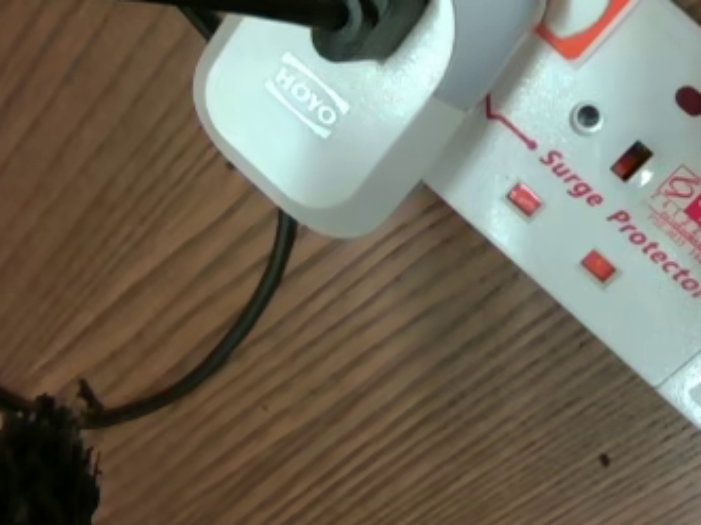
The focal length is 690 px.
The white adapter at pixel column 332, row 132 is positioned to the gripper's left.
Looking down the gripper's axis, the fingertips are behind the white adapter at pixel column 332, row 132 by 5 centimetres.
